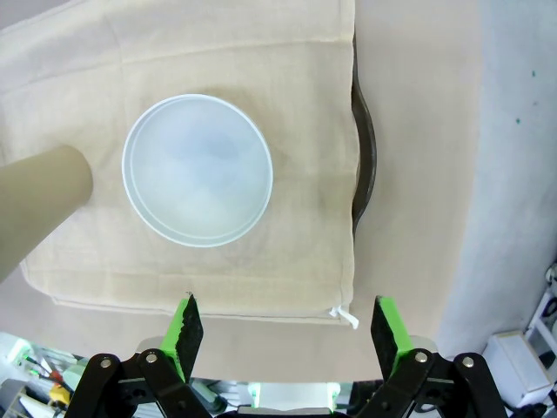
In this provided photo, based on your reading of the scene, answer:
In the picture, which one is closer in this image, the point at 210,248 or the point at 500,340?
the point at 210,248

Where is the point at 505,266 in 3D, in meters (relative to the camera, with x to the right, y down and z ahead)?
(1.173, 0.269, 1.343)

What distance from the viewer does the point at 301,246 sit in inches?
11.65

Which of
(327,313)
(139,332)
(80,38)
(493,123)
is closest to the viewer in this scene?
(80,38)

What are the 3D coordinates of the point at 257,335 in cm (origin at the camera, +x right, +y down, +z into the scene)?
(-2.7, 14.1, 35.4)

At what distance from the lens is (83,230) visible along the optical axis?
0.303 metres

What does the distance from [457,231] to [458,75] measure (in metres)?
0.153

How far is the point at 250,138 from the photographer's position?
0.833ft

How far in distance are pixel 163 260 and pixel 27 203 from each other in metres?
0.162

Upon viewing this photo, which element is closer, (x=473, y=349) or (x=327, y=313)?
(x=327, y=313)

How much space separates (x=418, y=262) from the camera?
0.303m

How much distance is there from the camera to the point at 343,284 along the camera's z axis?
30.0 centimetres

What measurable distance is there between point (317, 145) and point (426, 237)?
14.3cm

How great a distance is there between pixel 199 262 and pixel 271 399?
0.381 m

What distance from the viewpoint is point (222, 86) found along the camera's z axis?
24.0 centimetres

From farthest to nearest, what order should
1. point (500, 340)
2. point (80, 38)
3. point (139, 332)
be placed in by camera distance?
point (500, 340) > point (139, 332) > point (80, 38)

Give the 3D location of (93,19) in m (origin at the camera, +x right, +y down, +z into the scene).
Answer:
(-0.170, -0.178, 0.213)

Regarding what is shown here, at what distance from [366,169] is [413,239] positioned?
105 millimetres

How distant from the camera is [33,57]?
21.9cm

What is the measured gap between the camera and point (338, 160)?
26.1 centimetres

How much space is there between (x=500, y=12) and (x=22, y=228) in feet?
5.037

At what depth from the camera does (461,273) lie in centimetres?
137.1

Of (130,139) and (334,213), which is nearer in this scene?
(130,139)
